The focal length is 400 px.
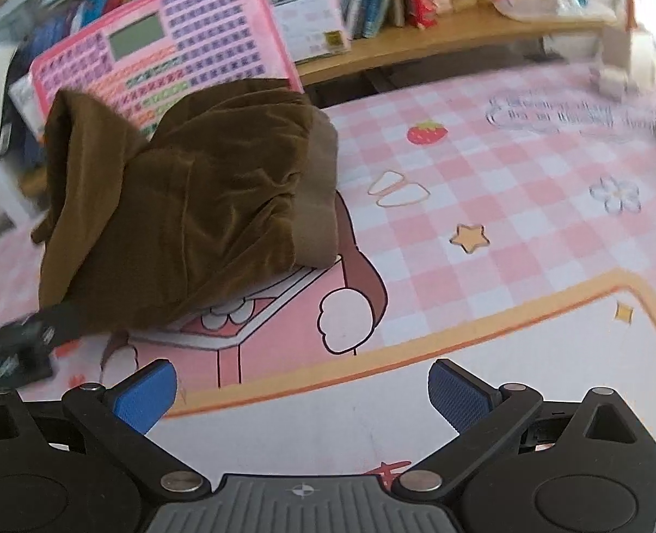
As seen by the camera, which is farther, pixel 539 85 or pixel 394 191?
pixel 539 85

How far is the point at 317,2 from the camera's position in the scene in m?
0.396

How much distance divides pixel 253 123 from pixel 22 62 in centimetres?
41.1

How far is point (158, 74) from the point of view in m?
0.391

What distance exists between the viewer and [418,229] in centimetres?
26.8

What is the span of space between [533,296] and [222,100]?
0.843 feet

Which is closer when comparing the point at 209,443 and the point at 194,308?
the point at 209,443

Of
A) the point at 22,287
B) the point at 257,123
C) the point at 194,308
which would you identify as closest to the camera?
the point at 194,308

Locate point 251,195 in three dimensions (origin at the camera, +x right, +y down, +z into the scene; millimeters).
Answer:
(-48, -45, 252)

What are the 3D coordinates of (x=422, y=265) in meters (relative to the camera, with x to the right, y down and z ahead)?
(0.058, 0.000, 0.246)

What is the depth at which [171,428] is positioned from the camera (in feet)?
0.689

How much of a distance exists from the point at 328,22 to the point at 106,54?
263 mm

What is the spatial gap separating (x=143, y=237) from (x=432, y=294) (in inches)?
6.99

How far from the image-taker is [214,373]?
0.755ft

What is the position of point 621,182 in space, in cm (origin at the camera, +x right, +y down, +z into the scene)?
(22.5, -6.3, 24.6)

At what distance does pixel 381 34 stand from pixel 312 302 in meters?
0.385

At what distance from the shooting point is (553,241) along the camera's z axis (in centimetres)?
23.1

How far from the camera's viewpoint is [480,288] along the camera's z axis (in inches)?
8.81

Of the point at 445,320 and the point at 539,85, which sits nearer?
the point at 445,320

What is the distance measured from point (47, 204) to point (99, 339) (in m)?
0.379

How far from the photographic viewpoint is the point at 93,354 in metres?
0.266

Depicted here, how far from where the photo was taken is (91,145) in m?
0.197

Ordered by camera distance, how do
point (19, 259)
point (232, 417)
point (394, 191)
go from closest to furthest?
1. point (232, 417)
2. point (394, 191)
3. point (19, 259)
